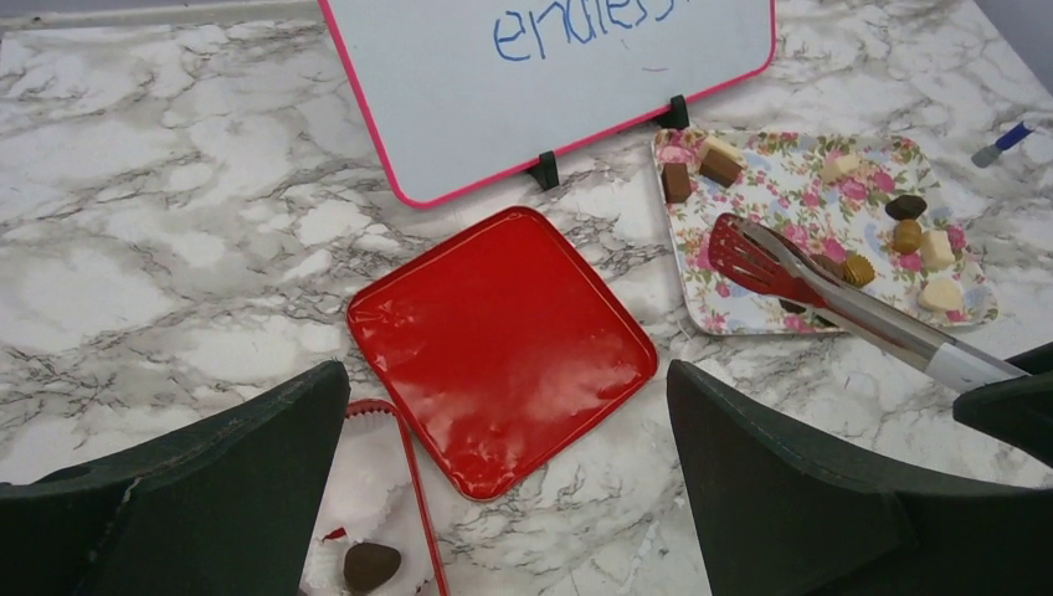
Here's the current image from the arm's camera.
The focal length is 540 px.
For the red lid at (x=506, y=348), the width is 7 in.
Measured from the camera, the farther of the pink-framed whiteboard and the chocolate at (x=908, y=205) is the chocolate.
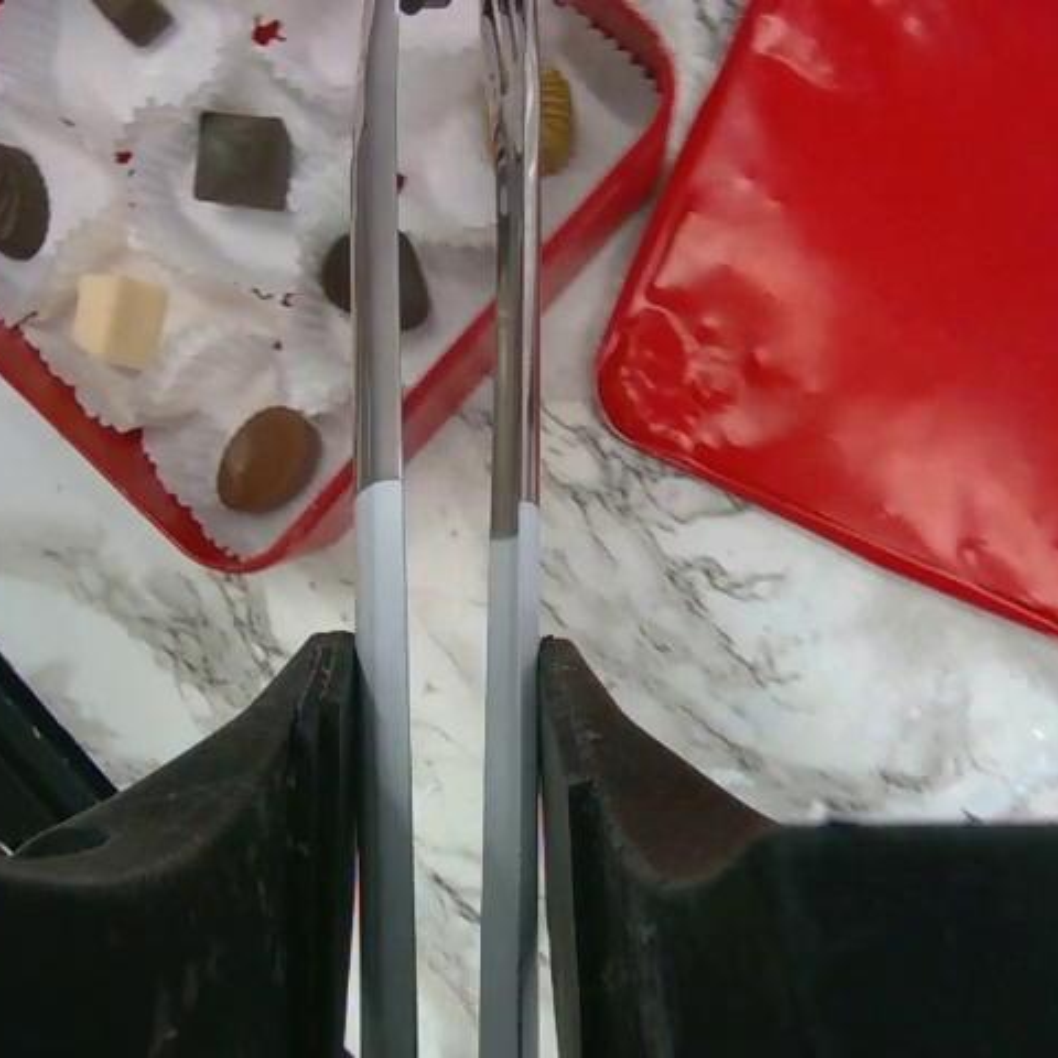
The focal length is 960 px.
For the dark square at (x=243, y=144), the width is 1 in.
